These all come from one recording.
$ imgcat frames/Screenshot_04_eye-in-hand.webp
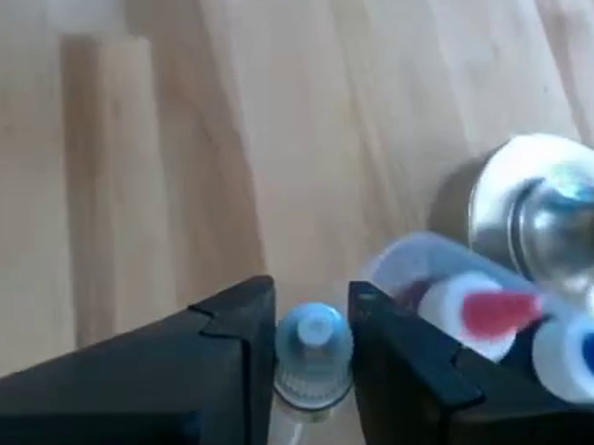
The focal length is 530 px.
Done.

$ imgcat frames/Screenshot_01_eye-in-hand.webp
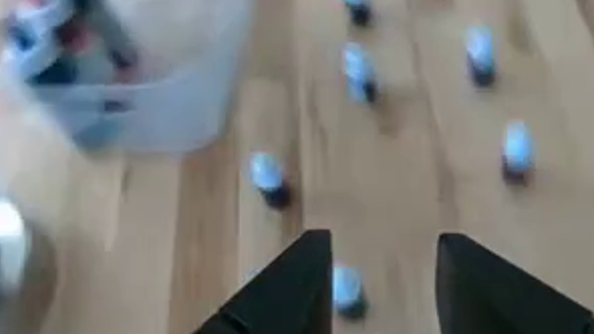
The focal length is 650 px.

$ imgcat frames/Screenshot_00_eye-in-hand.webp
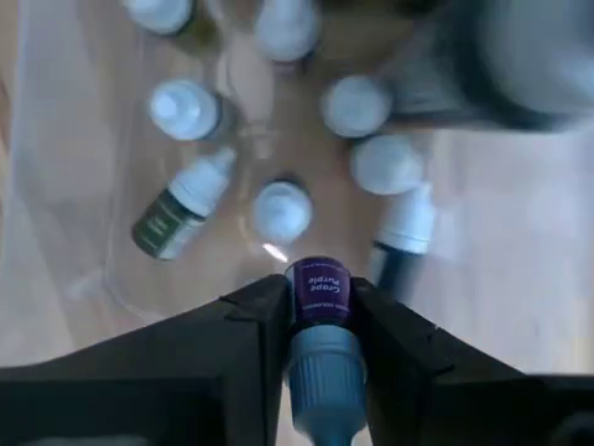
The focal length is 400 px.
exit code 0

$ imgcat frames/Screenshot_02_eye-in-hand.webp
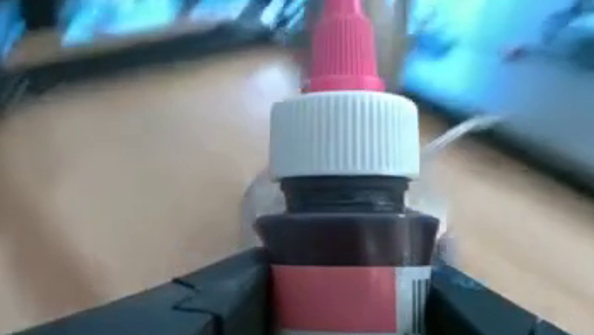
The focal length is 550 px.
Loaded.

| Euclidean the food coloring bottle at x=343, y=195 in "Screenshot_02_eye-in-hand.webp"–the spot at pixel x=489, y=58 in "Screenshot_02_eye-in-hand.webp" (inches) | 124.3 |
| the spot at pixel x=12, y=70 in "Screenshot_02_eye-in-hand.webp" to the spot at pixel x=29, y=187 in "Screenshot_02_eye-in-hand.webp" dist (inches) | 8.1 |
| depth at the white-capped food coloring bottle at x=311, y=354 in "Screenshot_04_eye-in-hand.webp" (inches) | 3.7 |
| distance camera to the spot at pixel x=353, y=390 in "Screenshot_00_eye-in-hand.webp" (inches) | 3.0 |
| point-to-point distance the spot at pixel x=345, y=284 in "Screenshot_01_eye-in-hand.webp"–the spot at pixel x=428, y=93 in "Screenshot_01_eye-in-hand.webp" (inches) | 7.0 |
